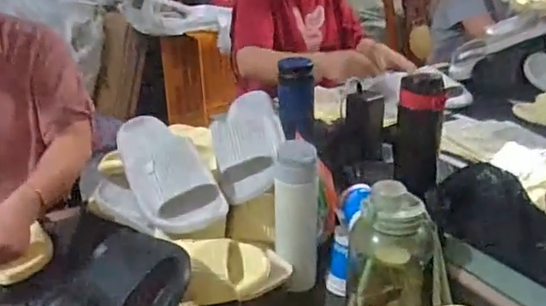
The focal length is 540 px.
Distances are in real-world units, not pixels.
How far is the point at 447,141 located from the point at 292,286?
0.506m

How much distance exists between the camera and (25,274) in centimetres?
85.5

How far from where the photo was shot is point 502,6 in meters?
1.871

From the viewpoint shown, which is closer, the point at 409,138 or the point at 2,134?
the point at 409,138

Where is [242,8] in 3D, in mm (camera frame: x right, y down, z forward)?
(-80, -382, 1431)

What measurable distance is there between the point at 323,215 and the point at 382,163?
179 millimetres

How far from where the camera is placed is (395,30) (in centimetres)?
234.2

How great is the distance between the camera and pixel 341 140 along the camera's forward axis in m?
1.015

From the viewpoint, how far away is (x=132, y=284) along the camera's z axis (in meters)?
0.632

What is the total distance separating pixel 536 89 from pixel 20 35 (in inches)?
43.78

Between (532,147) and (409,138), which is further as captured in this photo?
(532,147)

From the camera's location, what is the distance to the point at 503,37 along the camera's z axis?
1437 millimetres

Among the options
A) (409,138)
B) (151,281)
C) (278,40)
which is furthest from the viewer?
(278,40)

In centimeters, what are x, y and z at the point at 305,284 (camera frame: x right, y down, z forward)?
(4.7, 19.4, 79.8)

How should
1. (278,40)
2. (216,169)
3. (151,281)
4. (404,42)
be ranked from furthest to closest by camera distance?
(404,42)
(278,40)
(216,169)
(151,281)

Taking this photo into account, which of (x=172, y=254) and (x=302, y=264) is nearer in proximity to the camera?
(x=172, y=254)

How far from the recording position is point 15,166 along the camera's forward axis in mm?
1052

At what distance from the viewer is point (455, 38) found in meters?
1.959

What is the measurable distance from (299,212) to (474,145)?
470 mm

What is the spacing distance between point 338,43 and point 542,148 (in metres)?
0.779

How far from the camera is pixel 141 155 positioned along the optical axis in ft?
2.722

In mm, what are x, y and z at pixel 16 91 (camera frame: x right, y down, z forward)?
(-496, -120, 1045)

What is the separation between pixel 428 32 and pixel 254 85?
4.009 feet
